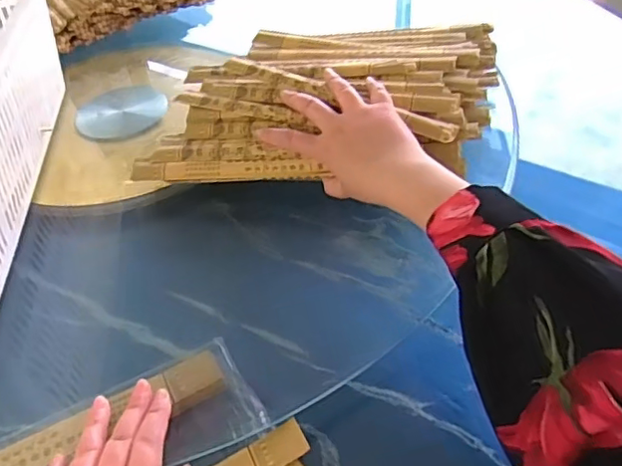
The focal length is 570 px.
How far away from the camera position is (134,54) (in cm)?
84.1

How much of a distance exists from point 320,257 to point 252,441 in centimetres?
19.1

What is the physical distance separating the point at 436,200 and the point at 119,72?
0.576m

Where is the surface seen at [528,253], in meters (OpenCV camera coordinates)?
(0.137, 0.012, 0.379)

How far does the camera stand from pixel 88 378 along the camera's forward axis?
630 mm

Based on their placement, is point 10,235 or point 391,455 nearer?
point 391,455

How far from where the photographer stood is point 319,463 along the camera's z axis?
425mm

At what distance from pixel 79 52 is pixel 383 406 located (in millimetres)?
676

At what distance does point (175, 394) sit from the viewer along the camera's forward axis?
43.5 centimetres

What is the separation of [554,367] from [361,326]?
0.178 m

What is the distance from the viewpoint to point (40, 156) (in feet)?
2.002

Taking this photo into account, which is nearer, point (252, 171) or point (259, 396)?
point (259, 396)

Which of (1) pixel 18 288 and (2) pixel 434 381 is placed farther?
(1) pixel 18 288

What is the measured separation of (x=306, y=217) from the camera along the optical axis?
595 millimetres

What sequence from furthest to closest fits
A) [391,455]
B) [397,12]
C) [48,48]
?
[397,12], [48,48], [391,455]

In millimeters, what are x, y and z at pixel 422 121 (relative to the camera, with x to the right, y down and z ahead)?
(99, -101, 523)

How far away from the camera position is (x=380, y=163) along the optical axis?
491 millimetres

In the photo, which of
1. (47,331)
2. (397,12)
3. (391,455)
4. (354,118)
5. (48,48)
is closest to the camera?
(391,455)

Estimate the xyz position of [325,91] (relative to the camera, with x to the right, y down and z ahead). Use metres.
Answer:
(0.013, -0.140, 0.557)

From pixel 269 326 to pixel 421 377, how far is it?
13.1cm

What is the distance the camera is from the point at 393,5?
1683 millimetres

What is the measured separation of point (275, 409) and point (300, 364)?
44mm

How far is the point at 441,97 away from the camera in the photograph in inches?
21.30
